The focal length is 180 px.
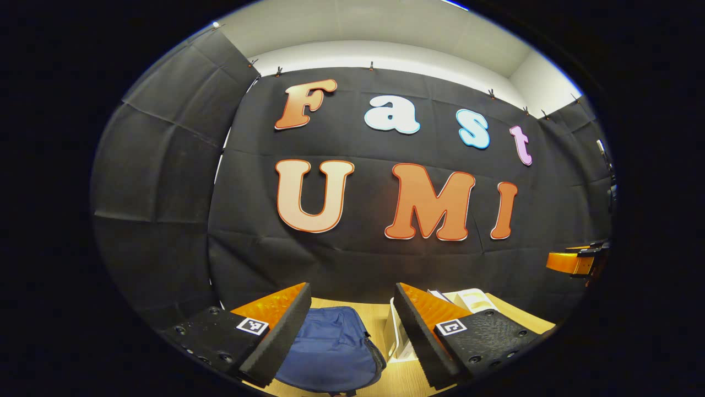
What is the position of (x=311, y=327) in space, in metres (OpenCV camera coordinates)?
(-0.127, 0.436, 0.402)

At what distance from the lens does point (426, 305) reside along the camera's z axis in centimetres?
9.0

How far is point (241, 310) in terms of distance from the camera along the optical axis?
0.072m

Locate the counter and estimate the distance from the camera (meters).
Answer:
(380, 320), 0.580 meters

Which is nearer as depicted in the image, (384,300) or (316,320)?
(316,320)

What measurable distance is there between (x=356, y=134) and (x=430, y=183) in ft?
1.230

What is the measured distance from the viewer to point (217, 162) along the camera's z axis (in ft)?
2.149

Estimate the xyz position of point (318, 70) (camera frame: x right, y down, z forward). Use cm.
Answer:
(-19.4, -83.9, 70.9)

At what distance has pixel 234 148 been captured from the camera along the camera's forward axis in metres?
0.665

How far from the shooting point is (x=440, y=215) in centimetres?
65.0

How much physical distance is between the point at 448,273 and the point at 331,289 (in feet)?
1.813

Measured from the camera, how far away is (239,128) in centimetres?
67.0

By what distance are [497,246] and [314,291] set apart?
0.958 meters

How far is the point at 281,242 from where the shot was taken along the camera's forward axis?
27.62 inches

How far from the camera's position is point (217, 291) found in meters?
0.611

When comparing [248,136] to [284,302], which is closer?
[284,302]

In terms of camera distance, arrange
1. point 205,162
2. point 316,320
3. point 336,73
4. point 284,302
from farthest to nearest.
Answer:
1. point 336,73
2. point 205,162
3. point 316,320
4. point 284,302

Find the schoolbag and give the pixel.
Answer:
(330, 347)

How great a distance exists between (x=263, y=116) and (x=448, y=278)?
1.250m
